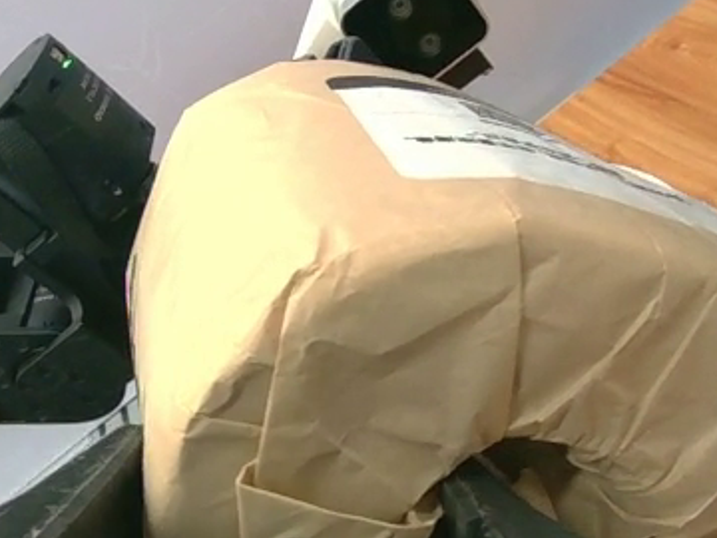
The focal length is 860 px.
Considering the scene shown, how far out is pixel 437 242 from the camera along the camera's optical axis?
102mm

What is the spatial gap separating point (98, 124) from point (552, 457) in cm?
23.8

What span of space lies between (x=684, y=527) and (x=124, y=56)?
2.138ft

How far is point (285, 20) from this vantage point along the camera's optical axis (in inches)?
28.57

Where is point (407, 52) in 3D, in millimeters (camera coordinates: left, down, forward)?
(-17, -76, 312)

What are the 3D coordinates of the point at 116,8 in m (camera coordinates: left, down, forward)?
(0.190, -0.202, 0.678)

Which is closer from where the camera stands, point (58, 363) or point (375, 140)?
point (375, 140)

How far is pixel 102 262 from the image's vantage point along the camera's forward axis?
1.080 feet

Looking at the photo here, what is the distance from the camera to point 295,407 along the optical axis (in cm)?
10.3

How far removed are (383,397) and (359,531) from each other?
1.8cm

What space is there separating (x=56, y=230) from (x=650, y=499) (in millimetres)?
251

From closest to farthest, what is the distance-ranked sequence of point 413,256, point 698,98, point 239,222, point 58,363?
1. point 413,256
2. point 239,222
3. point 58,363
4. point 698,98

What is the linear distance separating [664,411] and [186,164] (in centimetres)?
9.4

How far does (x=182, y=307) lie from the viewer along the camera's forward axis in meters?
0.12

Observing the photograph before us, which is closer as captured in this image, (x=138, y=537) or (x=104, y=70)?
(x=138, y=537)

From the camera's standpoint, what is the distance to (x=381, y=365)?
0.10 meters

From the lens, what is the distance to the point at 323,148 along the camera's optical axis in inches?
5.07

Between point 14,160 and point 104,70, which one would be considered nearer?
point 14,160

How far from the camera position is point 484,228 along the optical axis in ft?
0.34

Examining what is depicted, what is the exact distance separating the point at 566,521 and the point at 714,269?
0.138 feet

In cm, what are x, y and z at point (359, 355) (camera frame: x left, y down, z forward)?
(0.0, 1.1, 10.3)

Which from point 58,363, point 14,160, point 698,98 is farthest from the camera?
point 698,98

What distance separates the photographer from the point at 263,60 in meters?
0.73
